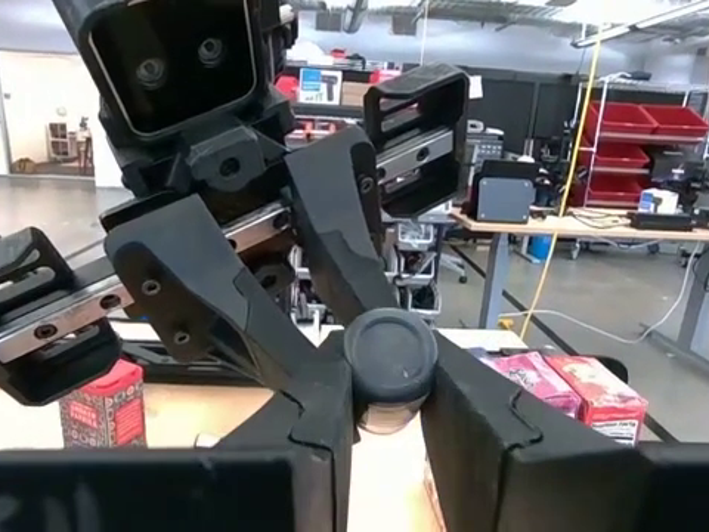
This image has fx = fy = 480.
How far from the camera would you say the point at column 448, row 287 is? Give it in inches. 140 inches
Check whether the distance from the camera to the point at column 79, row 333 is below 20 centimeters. yep
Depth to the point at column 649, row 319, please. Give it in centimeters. 326 centimeters
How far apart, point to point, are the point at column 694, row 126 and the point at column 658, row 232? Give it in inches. 125 inches
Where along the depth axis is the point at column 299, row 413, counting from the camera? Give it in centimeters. 7 centimeters
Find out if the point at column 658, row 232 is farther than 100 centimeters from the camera yep
